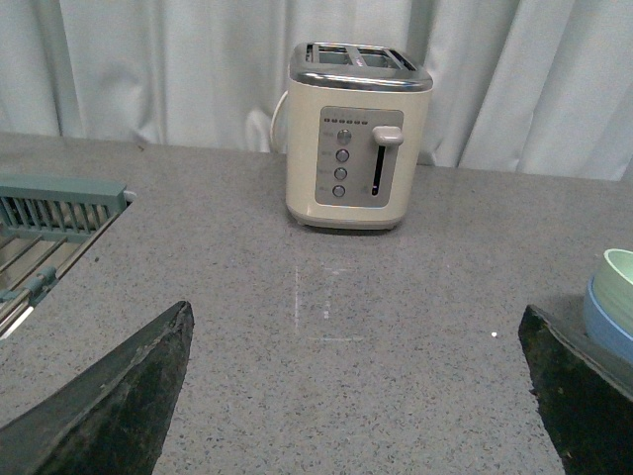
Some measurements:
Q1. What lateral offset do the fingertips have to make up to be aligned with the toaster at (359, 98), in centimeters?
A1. 3.3 right

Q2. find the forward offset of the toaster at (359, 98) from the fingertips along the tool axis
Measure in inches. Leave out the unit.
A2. 13.1

